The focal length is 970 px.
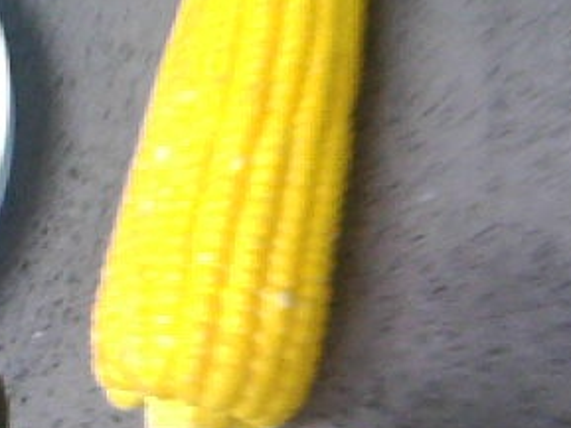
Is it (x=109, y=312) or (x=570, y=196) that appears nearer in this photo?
(x=109, y=312)

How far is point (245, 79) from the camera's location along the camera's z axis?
21.7cm

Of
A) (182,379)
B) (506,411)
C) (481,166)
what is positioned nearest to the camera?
(182,379)

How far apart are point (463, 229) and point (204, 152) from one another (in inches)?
2.82

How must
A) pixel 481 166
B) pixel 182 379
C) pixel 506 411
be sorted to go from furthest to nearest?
pixel 481 166, pixel 506 411, pixel 182 379

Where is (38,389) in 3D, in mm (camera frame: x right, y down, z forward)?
(-62, 44, 252)

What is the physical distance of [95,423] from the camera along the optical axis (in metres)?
0.246

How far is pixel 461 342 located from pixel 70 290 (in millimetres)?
102

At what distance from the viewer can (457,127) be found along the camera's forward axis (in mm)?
253

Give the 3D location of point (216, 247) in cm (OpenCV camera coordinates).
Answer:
(-1.4, 0.7, 20.5)

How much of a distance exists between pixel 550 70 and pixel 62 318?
0.143 metres

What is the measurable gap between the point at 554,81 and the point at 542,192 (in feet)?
0.102

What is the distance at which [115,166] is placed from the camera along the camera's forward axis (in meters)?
0.269

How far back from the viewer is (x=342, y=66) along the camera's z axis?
23.0 cm

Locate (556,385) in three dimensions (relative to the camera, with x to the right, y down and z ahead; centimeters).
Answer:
(6.3, 4.0, 22.8)

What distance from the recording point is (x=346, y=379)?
9.35 inches

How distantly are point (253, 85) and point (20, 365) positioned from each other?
9.9 centimetres

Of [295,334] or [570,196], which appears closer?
[295,334]

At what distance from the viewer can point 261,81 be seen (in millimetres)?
217

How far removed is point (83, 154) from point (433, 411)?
0.387 ft

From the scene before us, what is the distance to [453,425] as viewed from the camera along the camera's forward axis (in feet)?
0.752

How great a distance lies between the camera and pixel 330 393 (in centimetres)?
23.7

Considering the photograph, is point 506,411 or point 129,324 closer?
point 129,324
